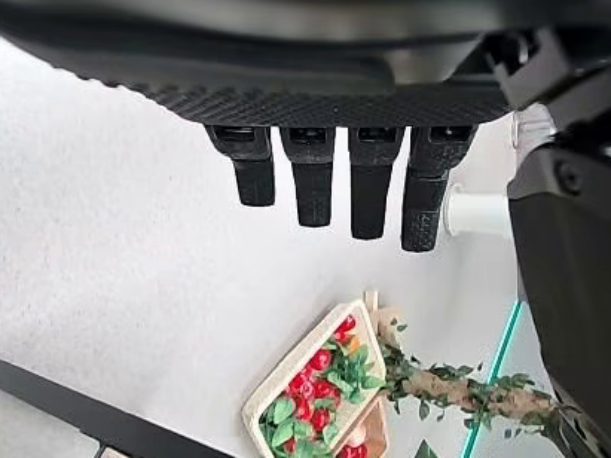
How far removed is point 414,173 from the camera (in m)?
0.153

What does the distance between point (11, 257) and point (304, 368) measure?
645 mm

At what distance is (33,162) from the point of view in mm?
632

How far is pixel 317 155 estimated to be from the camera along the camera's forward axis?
0.150m

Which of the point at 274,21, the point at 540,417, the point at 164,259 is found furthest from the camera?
the point at 540,417

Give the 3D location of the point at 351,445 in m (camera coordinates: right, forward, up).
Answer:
(0.131, 1.217, -0.600)

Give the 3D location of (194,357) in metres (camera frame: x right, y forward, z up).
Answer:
(-0.207, 0.856, -0.242)

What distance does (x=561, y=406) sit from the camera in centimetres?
9.5

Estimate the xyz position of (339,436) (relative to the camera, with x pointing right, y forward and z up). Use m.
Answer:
(0.091, 1.135, -0.535)

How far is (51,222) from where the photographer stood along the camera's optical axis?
0.650m

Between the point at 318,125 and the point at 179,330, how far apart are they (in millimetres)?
790

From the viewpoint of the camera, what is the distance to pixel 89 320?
2.282ft

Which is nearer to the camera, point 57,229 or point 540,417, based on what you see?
point 57,229

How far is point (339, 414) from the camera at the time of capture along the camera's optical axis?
115.9cm

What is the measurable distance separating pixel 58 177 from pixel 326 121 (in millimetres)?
659

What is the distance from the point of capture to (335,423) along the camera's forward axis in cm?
114.4

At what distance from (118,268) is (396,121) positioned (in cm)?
71.0

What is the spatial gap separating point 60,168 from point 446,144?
2.134 feet

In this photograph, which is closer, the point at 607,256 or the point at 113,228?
the point at 607,256

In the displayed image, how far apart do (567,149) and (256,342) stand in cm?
97.4

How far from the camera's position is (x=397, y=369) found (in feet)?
4.352

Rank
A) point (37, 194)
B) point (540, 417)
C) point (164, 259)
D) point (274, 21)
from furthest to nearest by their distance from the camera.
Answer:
point (540, 417) → point (164, 259) → point (37, 194) → point (274, 21)

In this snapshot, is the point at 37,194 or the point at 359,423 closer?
the point at 37,194
